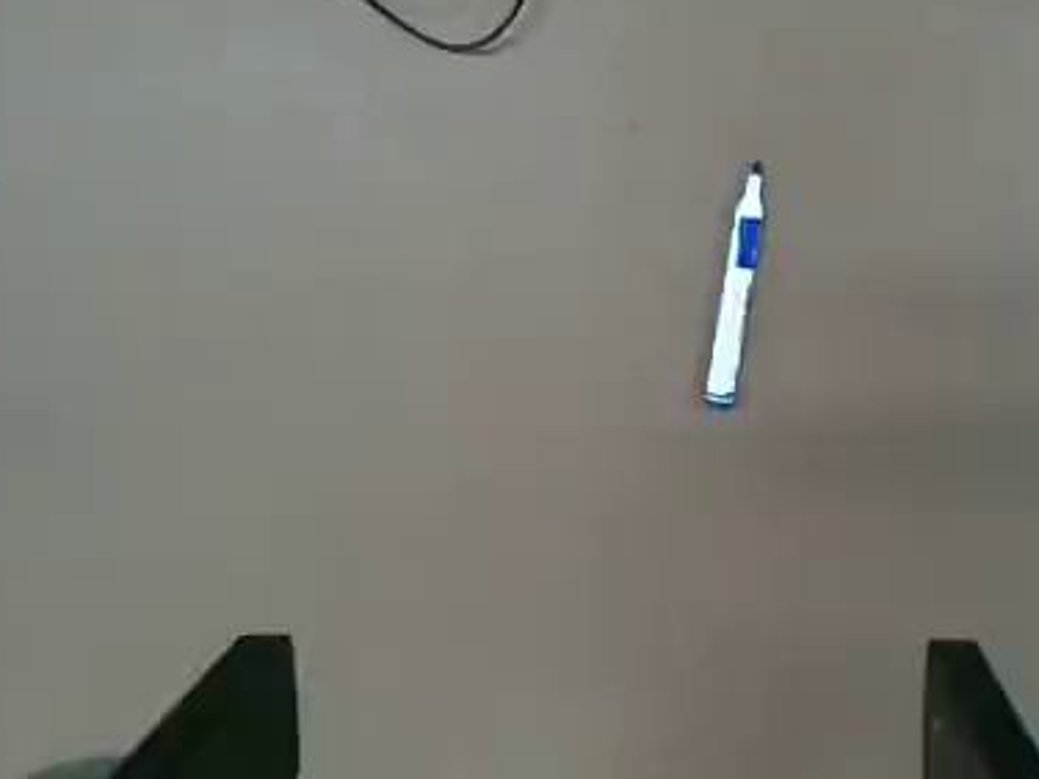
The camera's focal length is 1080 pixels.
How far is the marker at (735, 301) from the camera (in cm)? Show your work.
Physical span ≈ 13.9 cm
Edges: (718, 408), (758, 163)
Apparent span = sqrt((758 - 718)^2 + (408 - 163)^2) = 248 px
Depth = focal length * physical span / apparent span = 1080 * 13.9 / 248 = 60.5 cm
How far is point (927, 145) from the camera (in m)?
0.59
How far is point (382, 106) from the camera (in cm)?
59.1
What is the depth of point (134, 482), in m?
0.61
